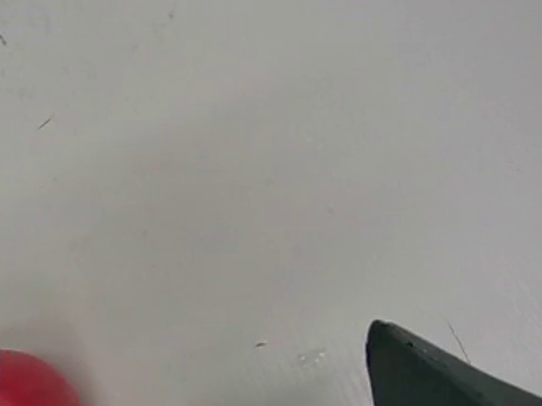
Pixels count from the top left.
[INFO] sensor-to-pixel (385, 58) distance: 355 mm
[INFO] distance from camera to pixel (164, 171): 342 mm
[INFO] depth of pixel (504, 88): 345 mm
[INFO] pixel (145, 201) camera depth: 336 mm
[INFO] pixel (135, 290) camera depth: 320 mm
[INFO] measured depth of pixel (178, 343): 309 mm
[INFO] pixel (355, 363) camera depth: 302 mm
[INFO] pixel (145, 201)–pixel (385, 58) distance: 146 mm
